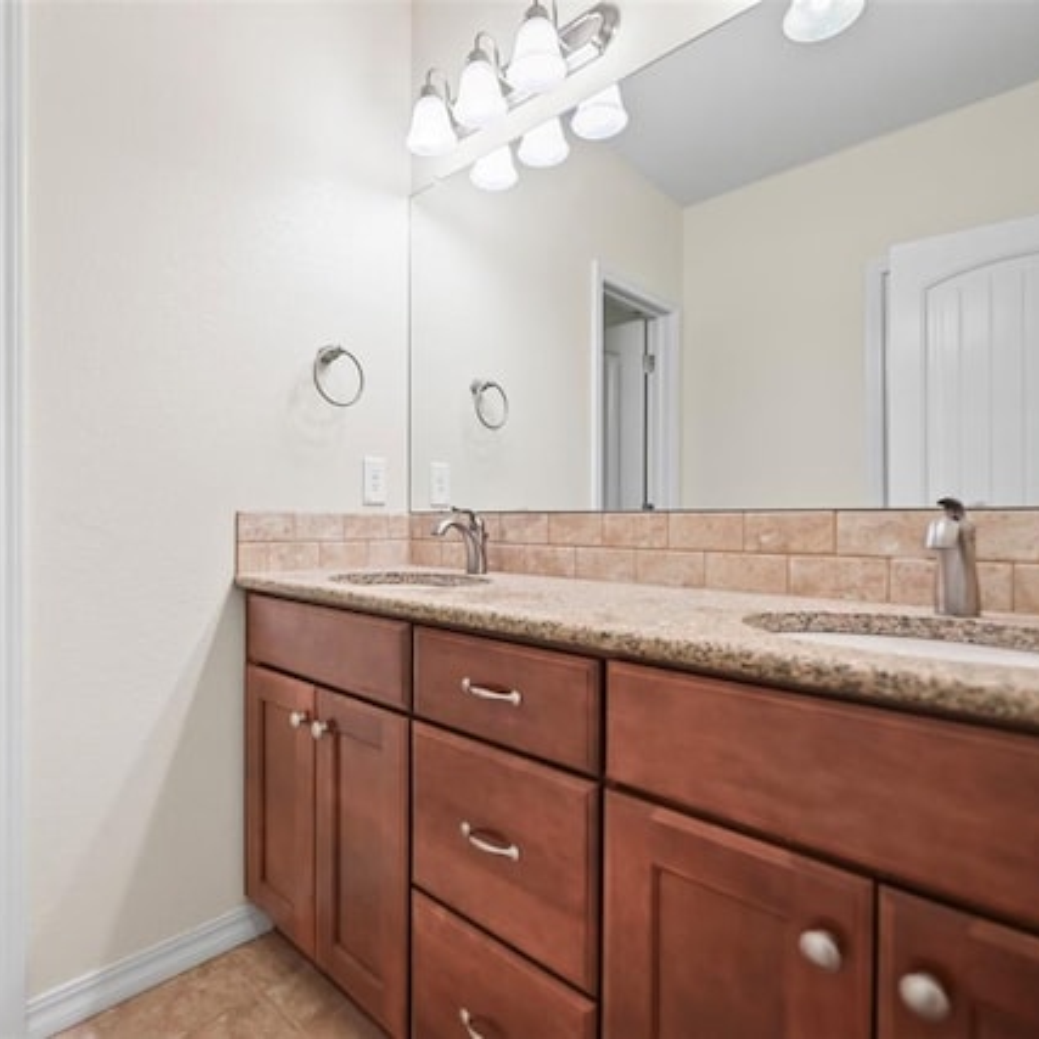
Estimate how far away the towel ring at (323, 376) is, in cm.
171.0
